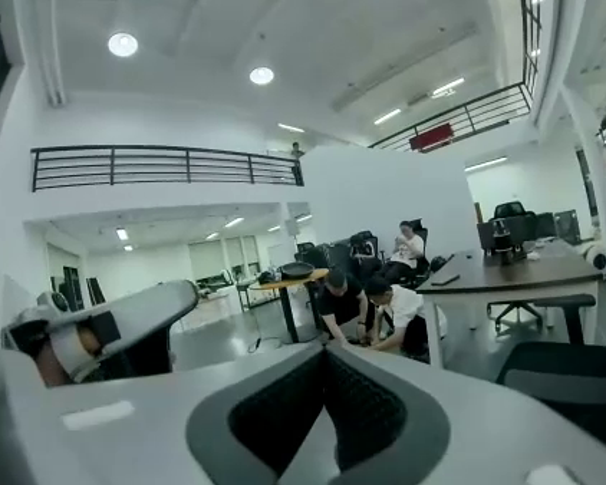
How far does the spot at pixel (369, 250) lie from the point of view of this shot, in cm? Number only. 378.2
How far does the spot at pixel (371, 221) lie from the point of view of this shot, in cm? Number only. 431.5
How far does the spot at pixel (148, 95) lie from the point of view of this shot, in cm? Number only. 387.6
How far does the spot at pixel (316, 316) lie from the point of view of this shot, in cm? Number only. 264.6
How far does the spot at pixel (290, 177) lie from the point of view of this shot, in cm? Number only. 593.8
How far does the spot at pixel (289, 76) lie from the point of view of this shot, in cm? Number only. 515.5
